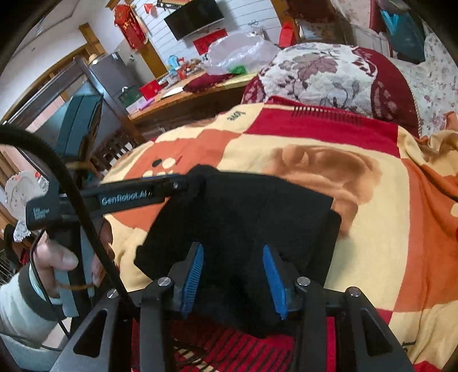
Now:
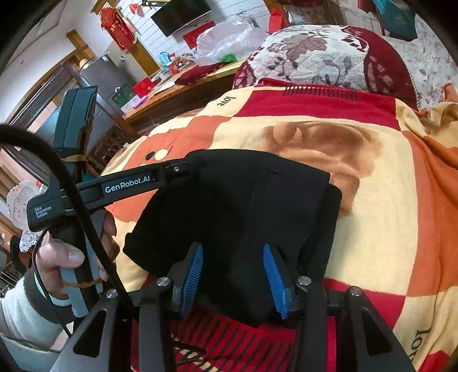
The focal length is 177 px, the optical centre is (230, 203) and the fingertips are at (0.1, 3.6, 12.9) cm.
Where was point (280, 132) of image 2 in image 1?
[288, 155]
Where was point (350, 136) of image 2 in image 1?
[353, 163]
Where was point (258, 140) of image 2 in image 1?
[267, 160]
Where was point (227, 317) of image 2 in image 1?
[231, 327]
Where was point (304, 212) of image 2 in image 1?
[306, 231]
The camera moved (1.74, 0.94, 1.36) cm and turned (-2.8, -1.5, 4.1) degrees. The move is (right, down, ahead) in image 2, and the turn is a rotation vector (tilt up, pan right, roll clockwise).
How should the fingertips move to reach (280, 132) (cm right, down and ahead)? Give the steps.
Match in image 1: (288, 155)
Lens distortion: small
Corrected for the turn = (288, 155) rotated by (2.8, 1.5, -4.1) degrees = (290, 141)
Disparity in x = 290 - 280 = 10 px
Pixels from centre = 290 - 230 = 60 px
Depth = (focal length * move right - pixels from centre * move ahead) / disparity = (177 * 1.74 - 60 * 1.36) / 10 = (307.98 - 81.6) / 10 = 226.38 / 10 = 22.6 cm
Right of the camera ≈ 7.0 cm
Down from the camera ≈ -9.9 cm
From the fingertips = (right, down, depth) - fingertips = (7.0, -9.9, 22.6) - (0.1, 3.6, 12.9) = (6.9, -13.5, 9.7) cm
Would closing now pinch that exact spot? no
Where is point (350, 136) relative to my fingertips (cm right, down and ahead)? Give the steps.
Match in image 1: (353, 163)
Lens distortion: too large to triangulate
Estimated depth ≈ 17.8 cm
Right of the camera ≈ 15.6 cm
Down from the camera ≈ -8.6 cm
From the fingertips = (right, down, depth) - fingertips = (15.6, -8.6, 17.8) - (0.1, 3.6, 12.9) = (15.5, -12.2, 4.9) cm
Would closing now pinch that exact spot? no
